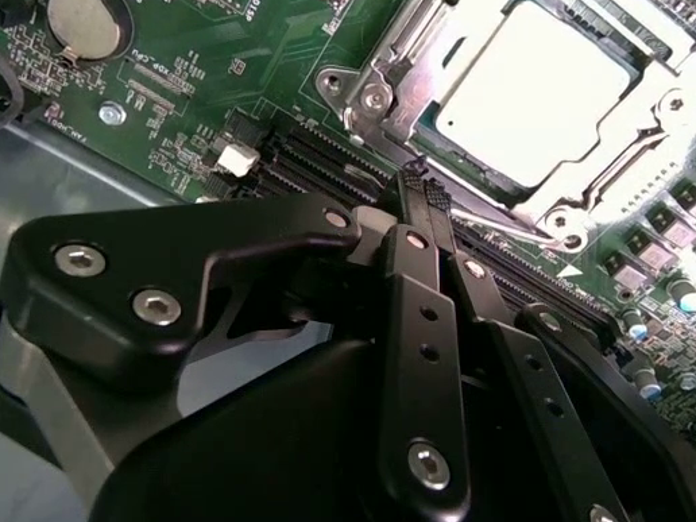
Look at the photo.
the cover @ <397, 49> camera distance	14 cm
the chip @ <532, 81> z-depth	14 cm
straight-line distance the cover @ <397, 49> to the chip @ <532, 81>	4 cm
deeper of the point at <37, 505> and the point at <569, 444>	The point at <37, 505>
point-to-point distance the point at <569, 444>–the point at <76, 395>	7 cm
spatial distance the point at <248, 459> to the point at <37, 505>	28 cm
